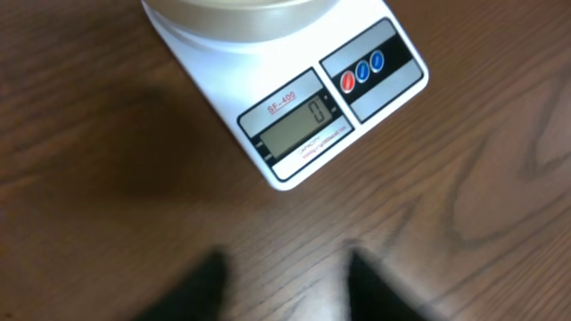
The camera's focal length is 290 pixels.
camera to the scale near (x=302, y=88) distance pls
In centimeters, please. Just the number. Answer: 20.4
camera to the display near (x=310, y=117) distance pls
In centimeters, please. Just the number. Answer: 20.5
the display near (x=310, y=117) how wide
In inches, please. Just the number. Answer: 0.7
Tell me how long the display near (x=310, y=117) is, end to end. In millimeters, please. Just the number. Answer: 51
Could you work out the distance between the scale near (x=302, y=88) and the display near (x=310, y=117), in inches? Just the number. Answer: 0.8
